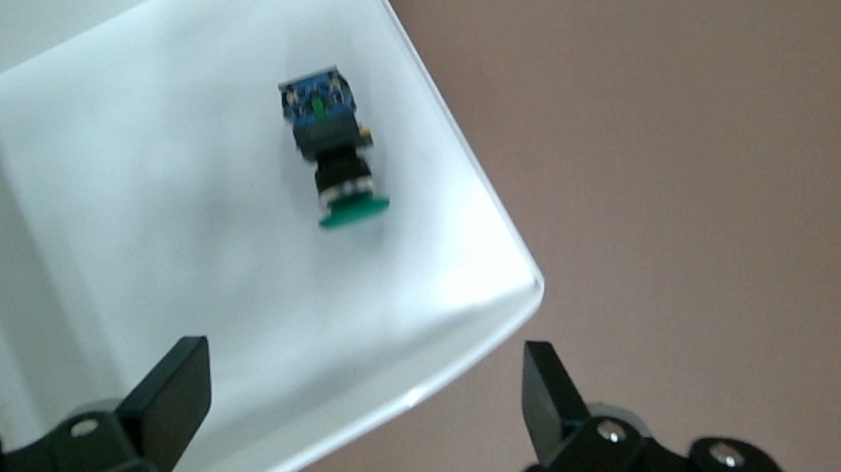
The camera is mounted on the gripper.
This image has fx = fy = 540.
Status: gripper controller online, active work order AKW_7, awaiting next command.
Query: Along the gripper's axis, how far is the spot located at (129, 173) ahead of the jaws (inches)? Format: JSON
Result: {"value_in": 6.4}
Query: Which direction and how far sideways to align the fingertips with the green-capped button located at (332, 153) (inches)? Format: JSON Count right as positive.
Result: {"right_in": -1.1}
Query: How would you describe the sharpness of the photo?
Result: Somewhat soft and blurry.
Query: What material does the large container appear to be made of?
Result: The container appears to be made of smooth, glossy plastic.
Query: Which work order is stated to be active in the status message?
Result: AKW_7
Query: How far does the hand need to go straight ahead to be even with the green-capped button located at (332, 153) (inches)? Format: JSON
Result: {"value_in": 5.2}
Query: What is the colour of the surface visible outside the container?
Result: The surface outside the container is a pinkish brown.
